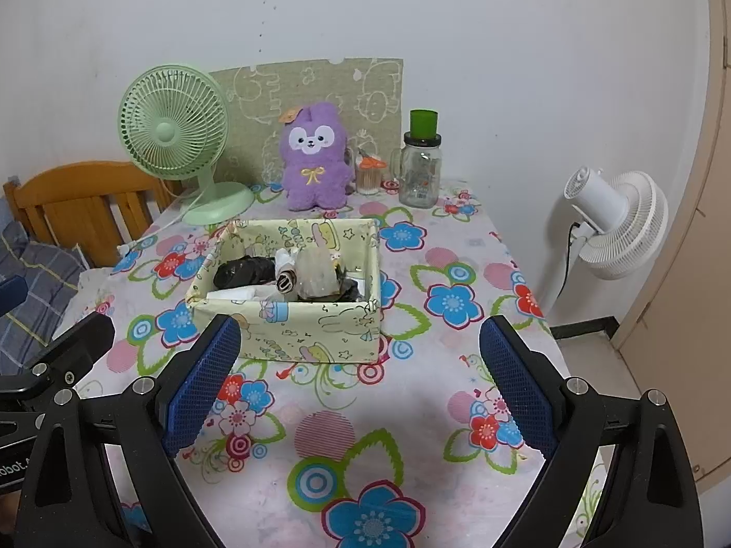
Question: For a person standing where the camera is and facing the same way, which hand, right or left, is nearer to the white floor fan near <616, 223>?
Answer: right

Question: To bring the camera into contact with one of the black roll or the purple plush bunny, which needs less travel?
Answer: the black roll

Question: If an object sitting exactly at the photo's centre swapped places with the black roll, which way would the black roll move, left or right?
Answer: right

Question: Is the cotton-swab jar's pixel column index in the image higher than the green desk fan near <175, 135>'s?
Answer: yes

Question: In a mirrored copy of the camera image, which side of the purple plush bunny would the green desk fan near <175, 135> appear on: left or right?
Answer: right

Question: Treating the picture as a map oriented with north at the top, which is further south: the black roll or the purple plush bunny?
Answer: the black roll

